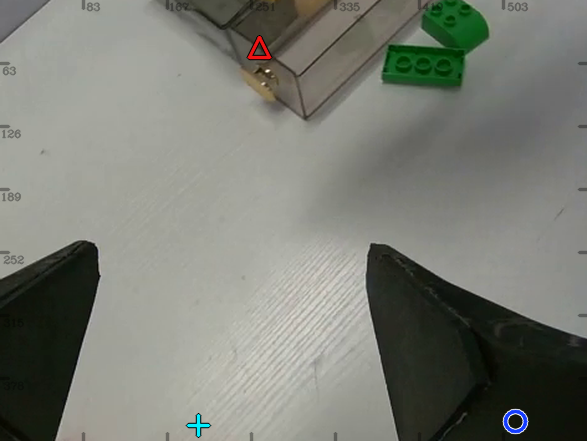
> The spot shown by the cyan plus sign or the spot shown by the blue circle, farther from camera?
spot shown by the cyan plus sign
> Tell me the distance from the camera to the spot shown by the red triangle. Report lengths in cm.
37.3
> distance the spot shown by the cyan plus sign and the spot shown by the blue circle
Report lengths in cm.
31.8
